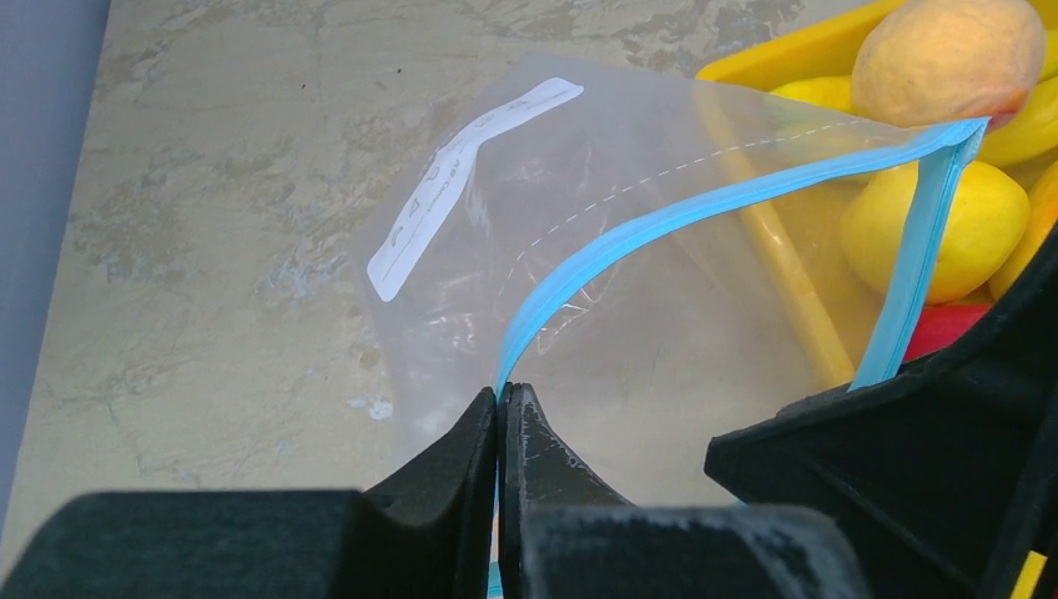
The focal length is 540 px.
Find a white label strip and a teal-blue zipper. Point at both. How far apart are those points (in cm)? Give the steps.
White label strip: at (438, 190), depth ≈ 38.7 cm
Teal-blue zipper: at (957, 136), depth ≈ 13.7 cm
Difference in the image plane ≈ 18.4 cm
Depth difference = 38.7 - 13.7 = 25.0 cm
Straight-line distance = sqrt(difference in the image plane^2 + depth difference^2) = sqrt(18.4^2 + 25.0^2) = 31.0 cm
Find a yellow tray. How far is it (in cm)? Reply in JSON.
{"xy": [806, 49], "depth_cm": 30.7}
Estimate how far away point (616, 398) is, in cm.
32.8
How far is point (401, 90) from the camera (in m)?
0.420
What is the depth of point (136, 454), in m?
0.377
